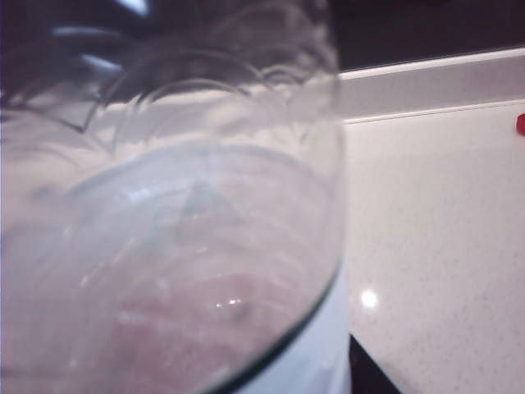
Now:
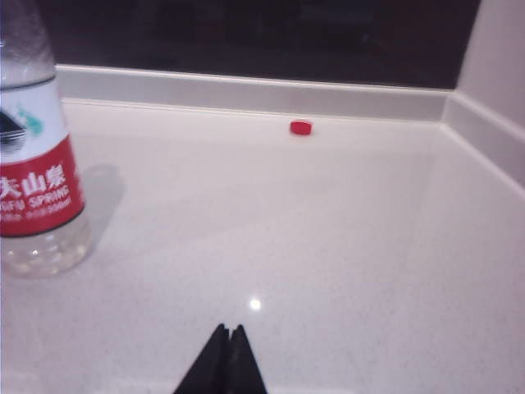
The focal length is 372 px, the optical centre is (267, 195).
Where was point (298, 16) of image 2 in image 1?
out of view
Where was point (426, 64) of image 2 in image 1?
out of view
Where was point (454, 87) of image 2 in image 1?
out of view
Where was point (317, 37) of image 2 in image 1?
out of view
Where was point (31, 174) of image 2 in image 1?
out of view
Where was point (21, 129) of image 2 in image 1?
out of view
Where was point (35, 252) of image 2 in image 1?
out of view
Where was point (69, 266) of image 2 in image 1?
out of view
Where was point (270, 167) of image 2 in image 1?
out of view
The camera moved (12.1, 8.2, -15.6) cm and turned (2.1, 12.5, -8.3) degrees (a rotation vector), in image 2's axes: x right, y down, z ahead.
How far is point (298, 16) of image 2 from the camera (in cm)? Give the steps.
Match in image 1: out of view, so can't triangulate
Estimated depth ≈ 59.4 cm
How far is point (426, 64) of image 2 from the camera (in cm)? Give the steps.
Match in image 1: out of view, so can't triangulate
Estimated depth ≈ 63.3 cm
